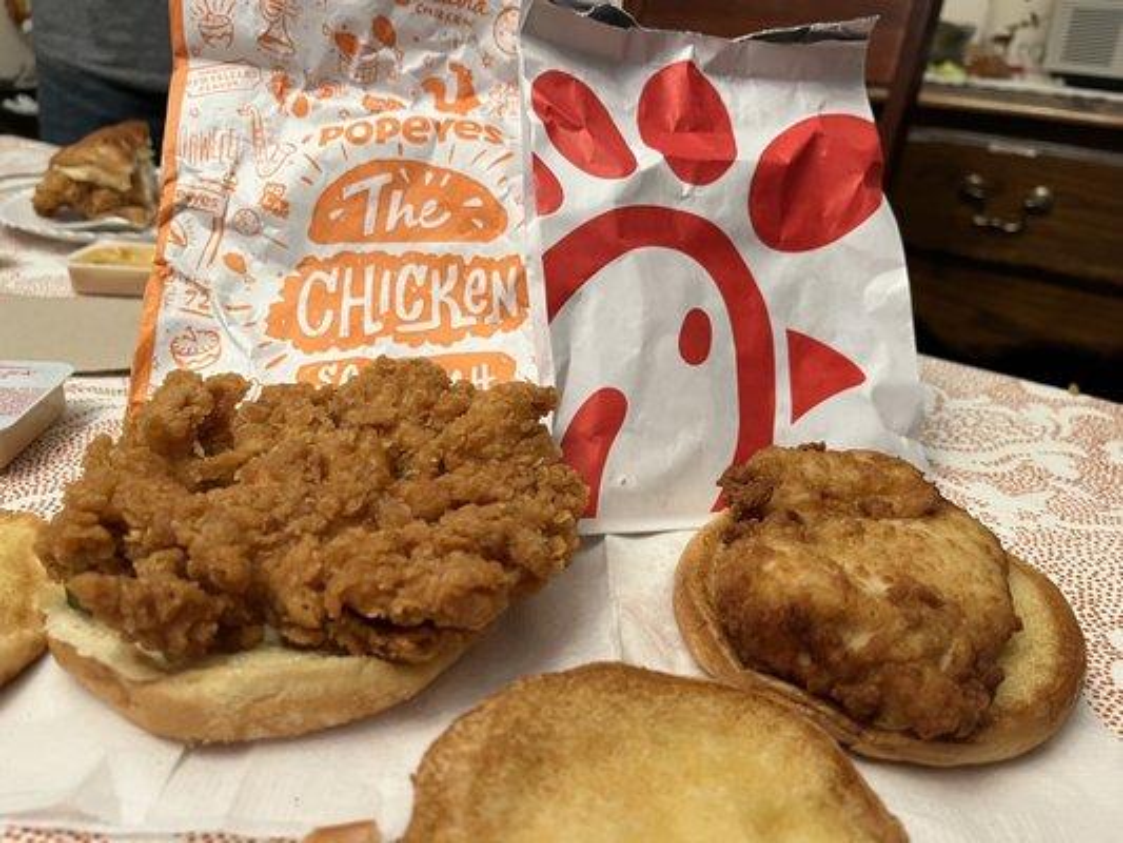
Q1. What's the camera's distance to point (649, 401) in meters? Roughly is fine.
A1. It's 0.44 meters away.

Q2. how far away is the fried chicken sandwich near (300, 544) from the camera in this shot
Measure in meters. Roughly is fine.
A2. It's 0.35 meters away.

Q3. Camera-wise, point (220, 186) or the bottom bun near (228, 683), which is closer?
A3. The bottom bun near (228, 683) is closest.

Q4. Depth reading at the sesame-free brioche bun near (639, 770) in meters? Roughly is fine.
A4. Its depth is about 0.32 meters.

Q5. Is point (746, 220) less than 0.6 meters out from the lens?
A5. Yes.

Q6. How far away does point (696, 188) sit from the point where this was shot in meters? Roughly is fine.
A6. Its depth is about 0.45 meters.

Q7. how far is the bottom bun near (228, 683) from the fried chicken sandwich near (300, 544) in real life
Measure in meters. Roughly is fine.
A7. About 0.04 meters.

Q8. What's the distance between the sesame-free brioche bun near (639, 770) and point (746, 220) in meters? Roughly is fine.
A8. 0.20 meters or so.

